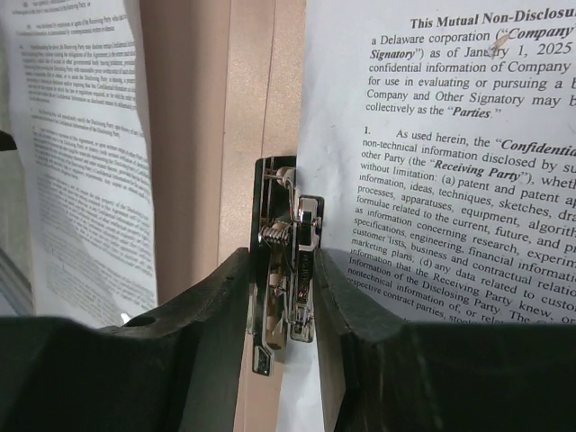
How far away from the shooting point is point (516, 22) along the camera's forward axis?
92 mm

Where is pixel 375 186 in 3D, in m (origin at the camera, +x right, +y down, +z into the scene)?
(0.029, -0.010, 0.126)

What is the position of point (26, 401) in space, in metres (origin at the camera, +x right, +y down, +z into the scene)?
(-0.023, 0.016, 0.030)

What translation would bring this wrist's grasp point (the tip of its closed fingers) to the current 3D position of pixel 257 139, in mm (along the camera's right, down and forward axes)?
(-11, -51, 4)

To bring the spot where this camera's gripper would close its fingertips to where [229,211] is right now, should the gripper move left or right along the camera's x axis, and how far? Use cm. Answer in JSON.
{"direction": "left", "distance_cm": 2.7}

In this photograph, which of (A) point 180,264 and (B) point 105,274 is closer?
(A) point 180,264

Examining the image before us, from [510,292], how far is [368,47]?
3.55 inches

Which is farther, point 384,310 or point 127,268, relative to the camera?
point 127,268

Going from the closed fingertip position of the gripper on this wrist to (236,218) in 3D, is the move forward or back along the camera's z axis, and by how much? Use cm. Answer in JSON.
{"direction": "forward", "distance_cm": 2.3}

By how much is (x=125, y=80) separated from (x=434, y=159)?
0.179 m

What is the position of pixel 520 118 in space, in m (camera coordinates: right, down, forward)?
(0.062, -0.026, 0.096)

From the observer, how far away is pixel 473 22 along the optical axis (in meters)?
0.098

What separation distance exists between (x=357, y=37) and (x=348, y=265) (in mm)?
83

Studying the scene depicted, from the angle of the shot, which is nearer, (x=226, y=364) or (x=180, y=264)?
(x=226, y=364)

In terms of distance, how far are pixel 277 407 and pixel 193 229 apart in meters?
0.105

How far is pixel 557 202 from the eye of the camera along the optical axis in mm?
95

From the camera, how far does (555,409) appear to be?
0.029 metres

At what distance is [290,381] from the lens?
17.5cm

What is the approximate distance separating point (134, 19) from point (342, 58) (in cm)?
12.9

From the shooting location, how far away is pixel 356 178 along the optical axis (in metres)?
0.130

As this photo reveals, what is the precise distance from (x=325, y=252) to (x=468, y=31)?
0.280ft

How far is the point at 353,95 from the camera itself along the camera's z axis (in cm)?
12.3

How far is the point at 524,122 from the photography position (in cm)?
9.6

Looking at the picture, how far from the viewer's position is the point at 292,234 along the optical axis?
14.4cm

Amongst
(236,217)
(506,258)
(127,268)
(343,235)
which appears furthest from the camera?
(127,268)

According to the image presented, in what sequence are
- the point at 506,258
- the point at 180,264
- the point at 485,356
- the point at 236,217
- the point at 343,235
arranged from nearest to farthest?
the point at 485,356 → the point at 506,258 → the point at 343,235 → the point at 236,217 → the point at 180,264

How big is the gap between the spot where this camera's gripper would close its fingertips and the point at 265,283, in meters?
0.014
